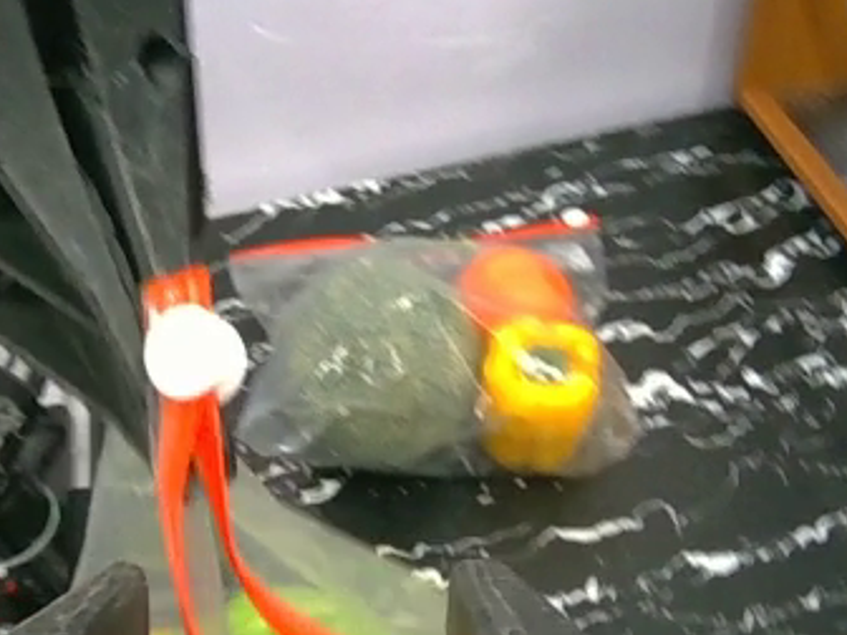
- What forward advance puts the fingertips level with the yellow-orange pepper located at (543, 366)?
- 11.9 inches.
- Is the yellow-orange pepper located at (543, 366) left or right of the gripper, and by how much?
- 4.6 inches to the right.
